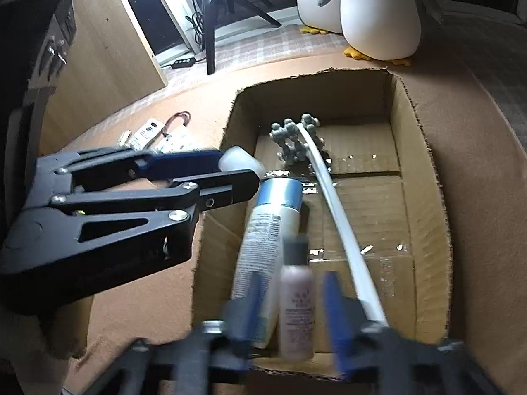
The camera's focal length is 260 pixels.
(1) Would the cap at (295, 246) turn out narrow enough for fingers spreading to 2.8 centimetres?
1) Yes
2) No
Solution: 1)
(2) Which direction in the image, down or up, should the cap at (295, 246) be moved toward the white bottle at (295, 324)?
1) up
2) down
Solution: 2)
(3) The cap at (295, 246) is the target. Does the blue lid need to go farther from the camera or closer to it to reach it? Select one.
1) farther
2) closer
Solution: 2)
(4) Looking at the frame, which way is the cardboard box at (382, 168) from the cap at (295, 246), up or down?
1) down
2) up
Solution: 2)
(5) Direction check: does moving the white bottle to the cardboard box at (382, 168) mean going left or right in the image?
1) left
2) right
Solution: 2)
(6) The blue lid stays put; if you carried the cardboard box at (382, 168) there, would you move it right or left across the image?
1) left
2) right
Solution: 1)
(7) In the picture, would the cardboard box at (382, 168) be moved right or left to get to the cap at (295, 246)?
1) left
2) right
Solution: 1)
